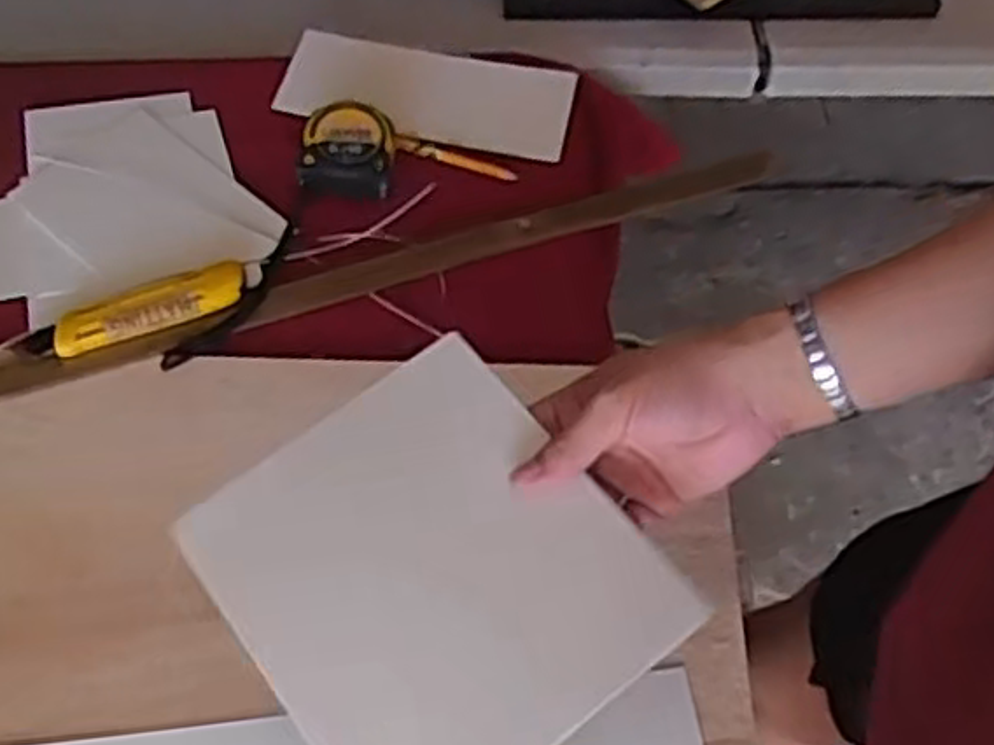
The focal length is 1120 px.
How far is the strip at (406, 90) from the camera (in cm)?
85.9
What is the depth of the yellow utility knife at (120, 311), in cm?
72.8
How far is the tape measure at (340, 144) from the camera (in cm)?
79.3
